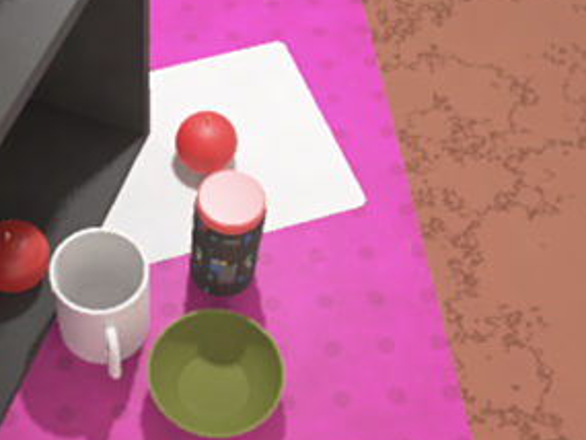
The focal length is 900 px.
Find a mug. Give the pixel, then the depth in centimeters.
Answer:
(101, 284), 89.6 centimeters

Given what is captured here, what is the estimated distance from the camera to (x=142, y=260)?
0.807 meters

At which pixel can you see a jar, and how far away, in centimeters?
(227, 233), 80.8 centimeters

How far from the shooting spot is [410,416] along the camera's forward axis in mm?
871

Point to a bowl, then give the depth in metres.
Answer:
(216, 373), 0.862 metres

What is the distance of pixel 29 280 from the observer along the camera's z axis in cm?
83.1

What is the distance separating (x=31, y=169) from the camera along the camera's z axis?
94.4cm

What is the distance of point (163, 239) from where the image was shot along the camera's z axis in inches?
36.92

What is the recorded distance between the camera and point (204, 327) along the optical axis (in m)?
0.862

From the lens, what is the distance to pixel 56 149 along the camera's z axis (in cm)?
96.3

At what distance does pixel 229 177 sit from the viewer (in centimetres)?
82.7
